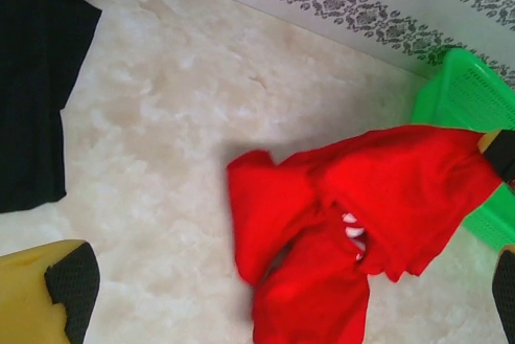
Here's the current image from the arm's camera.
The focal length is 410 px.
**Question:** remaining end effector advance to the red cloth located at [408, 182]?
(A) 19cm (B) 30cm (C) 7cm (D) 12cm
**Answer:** (B) 30cm

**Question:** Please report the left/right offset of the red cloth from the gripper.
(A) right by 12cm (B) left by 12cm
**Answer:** (A) right by 12cm

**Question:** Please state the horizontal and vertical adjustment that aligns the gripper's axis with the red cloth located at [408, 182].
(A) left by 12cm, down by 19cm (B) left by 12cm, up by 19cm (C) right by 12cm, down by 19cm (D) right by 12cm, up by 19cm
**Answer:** (C) right by 12cm, down by 19cm

